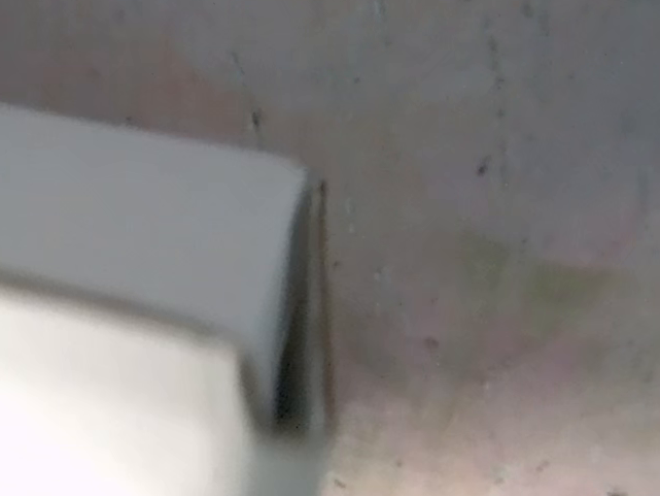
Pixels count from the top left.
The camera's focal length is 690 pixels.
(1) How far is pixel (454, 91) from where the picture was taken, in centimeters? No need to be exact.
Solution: 9cm.
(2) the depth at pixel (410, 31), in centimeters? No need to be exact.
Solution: 9cm.
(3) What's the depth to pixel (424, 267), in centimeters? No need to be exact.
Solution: 10cm.
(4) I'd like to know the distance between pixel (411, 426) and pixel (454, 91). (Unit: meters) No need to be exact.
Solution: 0.05m.
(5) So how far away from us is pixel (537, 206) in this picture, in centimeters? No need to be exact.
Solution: 9cm.
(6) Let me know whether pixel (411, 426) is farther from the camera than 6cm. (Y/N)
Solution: Y.
